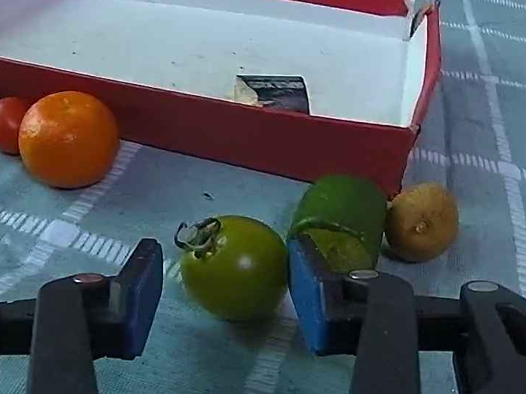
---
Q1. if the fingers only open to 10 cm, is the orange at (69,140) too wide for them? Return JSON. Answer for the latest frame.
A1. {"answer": false}

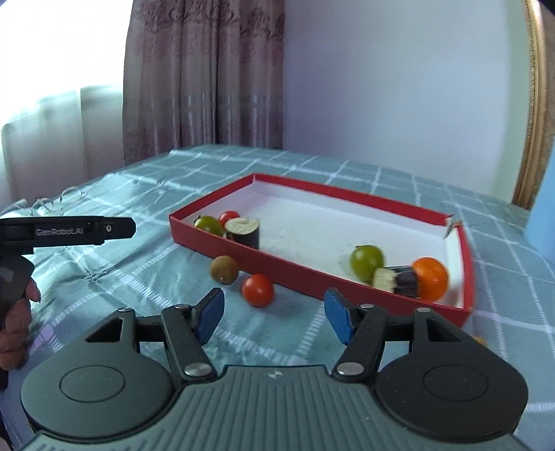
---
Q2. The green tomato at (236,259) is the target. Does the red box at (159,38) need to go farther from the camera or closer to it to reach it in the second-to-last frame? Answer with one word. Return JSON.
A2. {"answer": "closer"}

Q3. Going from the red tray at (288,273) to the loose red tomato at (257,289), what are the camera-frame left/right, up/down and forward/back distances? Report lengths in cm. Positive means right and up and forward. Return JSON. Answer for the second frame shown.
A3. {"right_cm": -2.4, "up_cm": -1.1, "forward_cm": -1.4}

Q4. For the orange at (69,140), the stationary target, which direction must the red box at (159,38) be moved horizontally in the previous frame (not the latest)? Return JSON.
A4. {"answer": "left"}

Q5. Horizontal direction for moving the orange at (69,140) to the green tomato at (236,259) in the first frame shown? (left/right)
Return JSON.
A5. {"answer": "right"}

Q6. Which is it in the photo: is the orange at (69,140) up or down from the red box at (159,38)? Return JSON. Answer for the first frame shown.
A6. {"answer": "down"}

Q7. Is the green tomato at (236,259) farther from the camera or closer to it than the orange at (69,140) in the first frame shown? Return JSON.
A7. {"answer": "closer"}

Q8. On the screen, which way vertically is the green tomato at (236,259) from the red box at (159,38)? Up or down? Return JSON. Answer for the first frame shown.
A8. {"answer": "down"}

